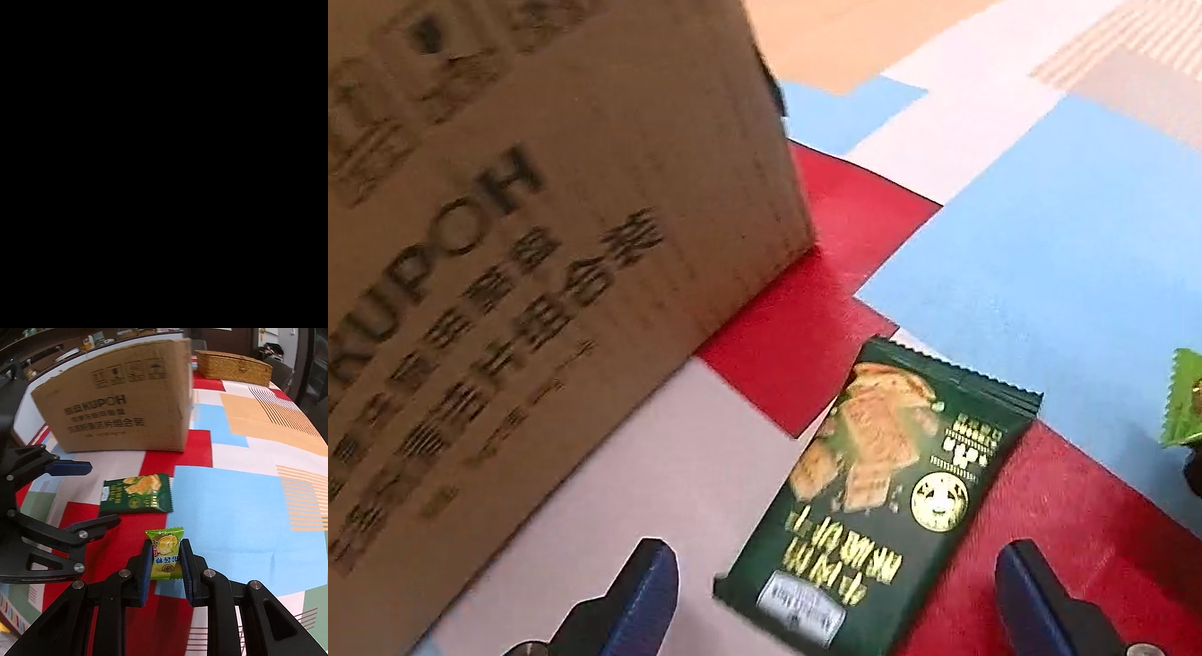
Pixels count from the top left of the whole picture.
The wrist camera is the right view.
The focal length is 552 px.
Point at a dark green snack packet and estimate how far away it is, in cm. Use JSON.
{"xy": [879, 514], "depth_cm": 13.2}
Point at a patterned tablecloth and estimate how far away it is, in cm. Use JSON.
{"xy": [1112, 227], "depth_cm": 16.8}
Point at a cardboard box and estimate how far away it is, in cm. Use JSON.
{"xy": [440, 245], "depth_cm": 8.6}
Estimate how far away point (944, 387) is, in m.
0.147
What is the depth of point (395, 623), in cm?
12.7
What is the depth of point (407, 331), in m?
0.090
